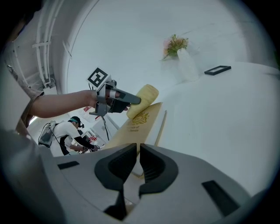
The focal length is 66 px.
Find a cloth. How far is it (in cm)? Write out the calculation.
Position in the image: (144, 95)
Edges: (128, 118), (153, 86)
Size in the image = √((153 − 128)² + (118 − 86)²) = 41 px
Physical size ≈ 15.1 cm
Depth = focal length × physical size / size in the image = 66 × 15.1 / 41 = 24.3 cm
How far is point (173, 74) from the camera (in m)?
0.433
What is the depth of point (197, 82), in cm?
28.8
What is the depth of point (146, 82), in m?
0.550
